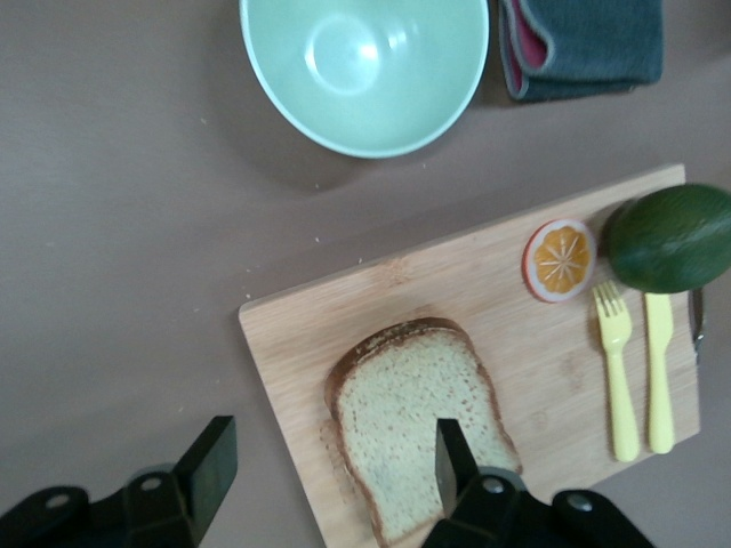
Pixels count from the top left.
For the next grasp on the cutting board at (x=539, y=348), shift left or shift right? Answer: Right.
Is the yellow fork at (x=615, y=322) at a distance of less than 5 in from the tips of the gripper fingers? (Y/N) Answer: N.
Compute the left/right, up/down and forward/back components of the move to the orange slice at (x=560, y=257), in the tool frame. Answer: Right 14.4 cm, up 5.6 cm, forward 14.4 cm.
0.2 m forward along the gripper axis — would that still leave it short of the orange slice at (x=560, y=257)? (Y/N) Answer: N.
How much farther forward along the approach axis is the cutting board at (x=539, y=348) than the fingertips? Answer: 15.4 cm.
